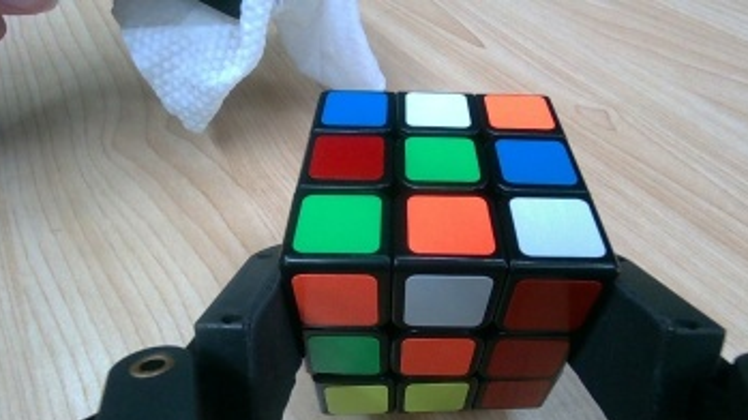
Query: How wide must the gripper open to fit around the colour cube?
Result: ~49 millimetres.
